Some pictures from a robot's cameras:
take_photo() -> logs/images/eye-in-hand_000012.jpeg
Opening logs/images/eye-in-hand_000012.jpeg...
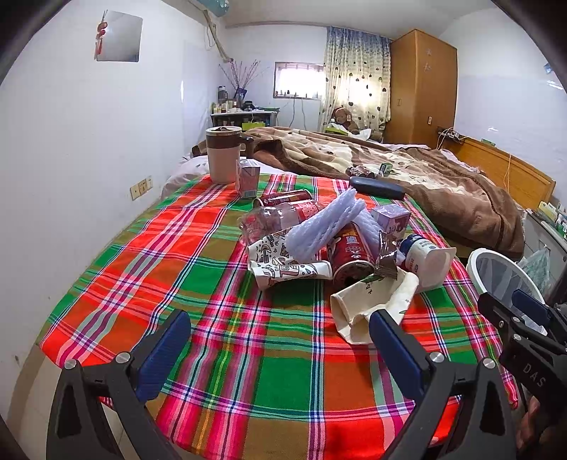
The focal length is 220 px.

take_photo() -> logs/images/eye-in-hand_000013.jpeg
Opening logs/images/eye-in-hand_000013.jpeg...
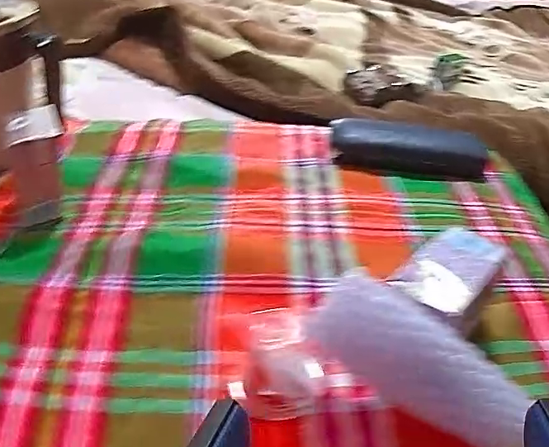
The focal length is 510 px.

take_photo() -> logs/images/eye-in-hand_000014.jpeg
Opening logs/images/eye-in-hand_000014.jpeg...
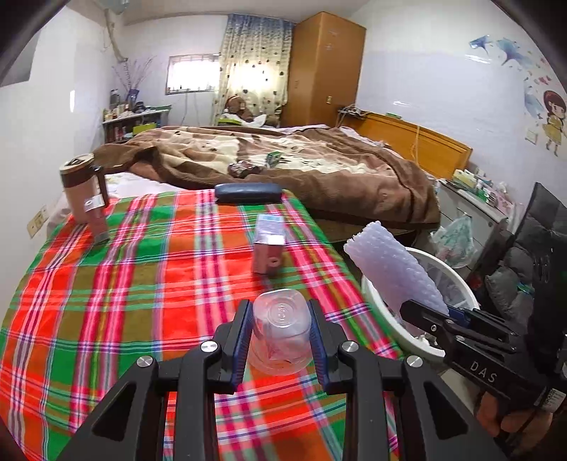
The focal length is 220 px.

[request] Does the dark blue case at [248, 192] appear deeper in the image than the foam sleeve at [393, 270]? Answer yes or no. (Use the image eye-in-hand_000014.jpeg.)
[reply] yes
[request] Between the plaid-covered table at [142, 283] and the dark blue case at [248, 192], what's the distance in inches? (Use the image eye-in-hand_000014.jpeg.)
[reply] 11.1 inches
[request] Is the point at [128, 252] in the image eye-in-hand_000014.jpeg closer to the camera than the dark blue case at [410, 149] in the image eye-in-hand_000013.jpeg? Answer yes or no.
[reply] yes
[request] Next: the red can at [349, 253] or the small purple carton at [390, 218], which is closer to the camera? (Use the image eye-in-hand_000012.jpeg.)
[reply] the red can
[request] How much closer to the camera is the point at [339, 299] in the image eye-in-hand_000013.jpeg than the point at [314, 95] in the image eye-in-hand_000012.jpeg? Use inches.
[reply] 80.8 inches
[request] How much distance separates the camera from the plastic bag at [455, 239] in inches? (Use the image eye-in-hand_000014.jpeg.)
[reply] 31.3 inches
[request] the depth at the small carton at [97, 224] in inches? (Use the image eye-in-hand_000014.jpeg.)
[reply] 10.5 inches
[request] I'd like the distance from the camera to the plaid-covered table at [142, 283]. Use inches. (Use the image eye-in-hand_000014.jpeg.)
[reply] 9.4 inches
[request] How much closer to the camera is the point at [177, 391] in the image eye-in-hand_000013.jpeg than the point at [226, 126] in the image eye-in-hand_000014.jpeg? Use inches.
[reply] 54.7 inches
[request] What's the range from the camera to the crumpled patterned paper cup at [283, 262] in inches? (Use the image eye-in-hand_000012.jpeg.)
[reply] 9.1 inches
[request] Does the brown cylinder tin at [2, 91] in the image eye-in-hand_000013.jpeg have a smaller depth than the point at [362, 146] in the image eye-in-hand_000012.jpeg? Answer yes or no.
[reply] yes
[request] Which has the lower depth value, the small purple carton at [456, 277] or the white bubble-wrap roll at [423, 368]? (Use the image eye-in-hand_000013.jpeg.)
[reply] the white bubble-wrap roll
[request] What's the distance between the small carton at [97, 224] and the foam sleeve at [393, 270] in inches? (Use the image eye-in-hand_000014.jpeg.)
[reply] 16.4 inches
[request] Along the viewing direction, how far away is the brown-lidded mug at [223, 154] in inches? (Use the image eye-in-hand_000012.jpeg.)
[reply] 18.1 inches
